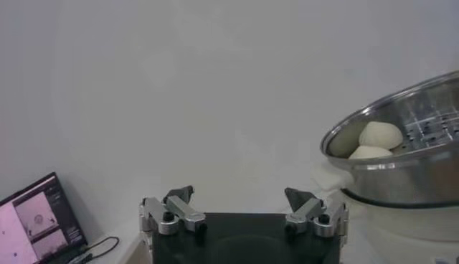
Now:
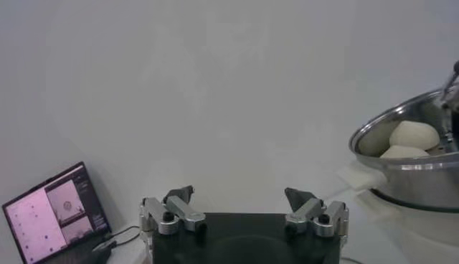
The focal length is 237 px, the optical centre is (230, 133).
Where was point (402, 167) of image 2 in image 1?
[368, 167]
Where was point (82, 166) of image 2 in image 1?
[54, 176]
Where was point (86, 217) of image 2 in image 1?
[59, 231]
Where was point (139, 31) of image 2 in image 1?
[112, 37]
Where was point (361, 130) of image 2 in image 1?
[332, 132]
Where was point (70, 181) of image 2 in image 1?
[41, 194]
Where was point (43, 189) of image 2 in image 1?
[11, 203]
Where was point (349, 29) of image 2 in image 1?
[320, 34]
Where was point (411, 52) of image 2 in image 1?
[377, 56]
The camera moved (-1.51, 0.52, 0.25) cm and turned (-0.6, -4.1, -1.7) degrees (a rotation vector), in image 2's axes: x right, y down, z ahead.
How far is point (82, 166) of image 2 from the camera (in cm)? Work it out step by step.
Same point in image 1: (54, 176)
Lens distortion: small
Without the rotation = (54, 176) rotated by (0.6, 4.1, 1.7) degrees = (78, 167)
Parallax in x = 78 - 82 = -4 px, too small to triangulate
Estimated depth ≈ 78.2 cm
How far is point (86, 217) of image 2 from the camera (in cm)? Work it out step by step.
Same point in image 1: (59, 231)
Lens distortion: small
Without the rotation = (59, 231) rotated by (0.6, 4.1, 1.7) degrees = (82, 219)
Parallax in x = 82 - 86 = -4 px, too small to triangulate
Estimated depth ≈ 78.5 cm
